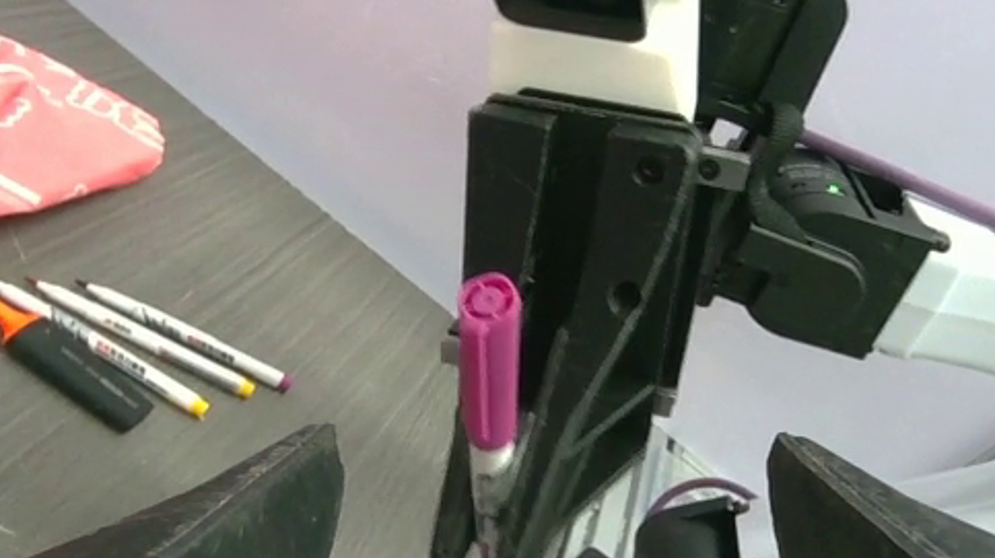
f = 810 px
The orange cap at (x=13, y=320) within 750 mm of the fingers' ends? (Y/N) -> Y
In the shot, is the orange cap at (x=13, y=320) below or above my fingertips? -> above
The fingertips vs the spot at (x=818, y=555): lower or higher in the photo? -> higher
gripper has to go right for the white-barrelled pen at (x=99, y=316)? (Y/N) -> N
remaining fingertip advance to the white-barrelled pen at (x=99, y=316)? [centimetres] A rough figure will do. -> 22
